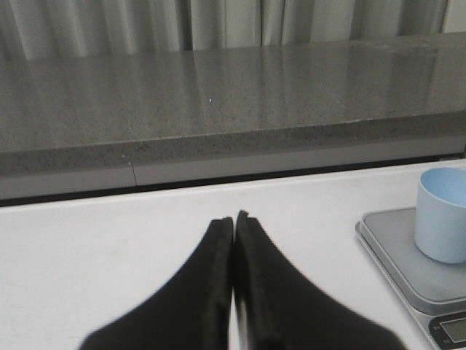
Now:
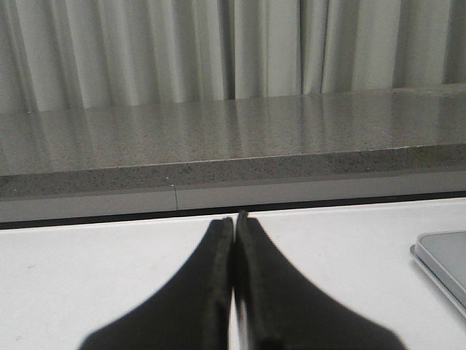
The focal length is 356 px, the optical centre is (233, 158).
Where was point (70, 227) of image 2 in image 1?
[25, 206]
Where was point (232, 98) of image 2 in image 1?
[189, 49]
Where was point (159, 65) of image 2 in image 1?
[106, 11]
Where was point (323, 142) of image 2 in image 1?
[280, 113]
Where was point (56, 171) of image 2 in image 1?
[2, 153]
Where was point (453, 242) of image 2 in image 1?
[392, 221]
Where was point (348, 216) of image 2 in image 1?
[301, 188]
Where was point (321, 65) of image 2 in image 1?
[281, 14]
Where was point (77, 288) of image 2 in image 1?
[39, 278]
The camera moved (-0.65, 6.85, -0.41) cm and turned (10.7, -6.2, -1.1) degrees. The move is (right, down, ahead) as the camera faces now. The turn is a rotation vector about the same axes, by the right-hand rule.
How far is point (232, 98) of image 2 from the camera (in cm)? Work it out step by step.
In image 1: (189, 49)
Lens distortion: small
Without the rotation = (189, 49) rotated by (-10.7, 6.2, 1.1) degrees = (230, 119)
Parallax in y = 119 - 98 = 21 px
Pixels from centre = 119 - 158 = -39 px
Depth = (focal length * move down - pixels from centre * move ahead) / parallax = (356 * 6.85 - (-39) * (-0.41)) / 21 = (2438.6 - 15.99) / 21 = 2422.61 / 21 = 115.4 cm
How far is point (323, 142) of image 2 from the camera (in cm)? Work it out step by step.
In image 1: (280, 113)
Lens distortion: small
Without the rotation = (280, 113) rotated by (-10.7, 6.2, 1.1) degrees = (320, 181)
Parallax in y = 181 - 142 = 39 px
Pixels from centre = 181 - 158 = 23 px
Depth = (focal length * move down - pixels from centre * move ahead) / parallax = (356 * 6.85 - 23 * (-0.41)) / 39 = (2438.6 - (-9.43)) / 39 = 2448.03 / 39 = 62.8 cm
